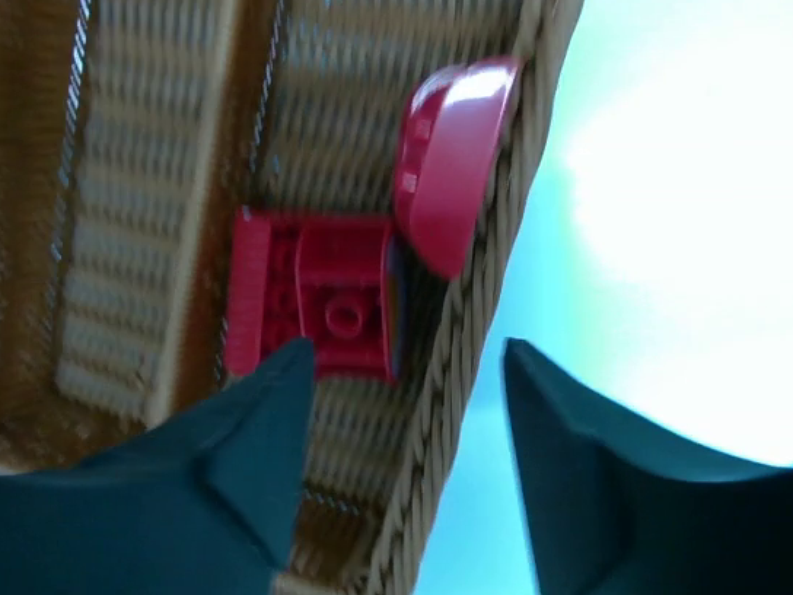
Q: Between the wicker tray seen at (165, 69) and the image centre, which has the larger pixel x-coordinate, the object or the centre?
A: the object
B: the centre
A: B
Q: Which side edge, right or left, could the wicker tray seen at (165, 69) reach only after the longer sideways trip?
A: right
B: left
A: A
